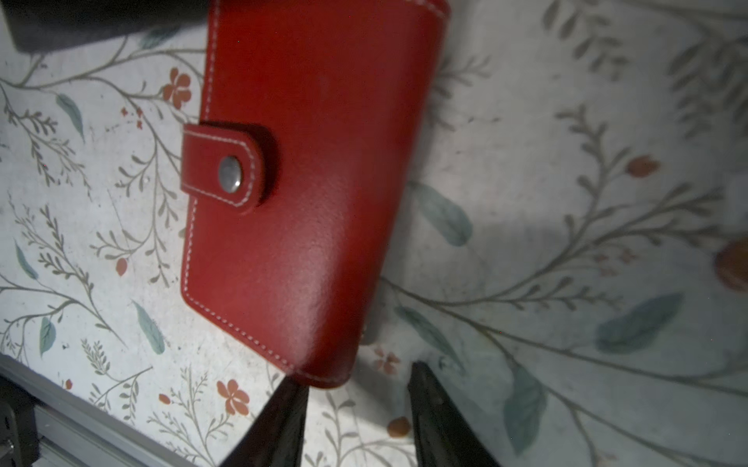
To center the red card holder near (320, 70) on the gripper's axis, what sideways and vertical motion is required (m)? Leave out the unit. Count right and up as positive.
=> (-0.012, 0.092)
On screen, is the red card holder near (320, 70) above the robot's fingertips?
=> yes
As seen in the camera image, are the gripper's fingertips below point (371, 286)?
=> yes
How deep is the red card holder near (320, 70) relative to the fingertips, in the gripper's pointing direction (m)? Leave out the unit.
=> 0.019
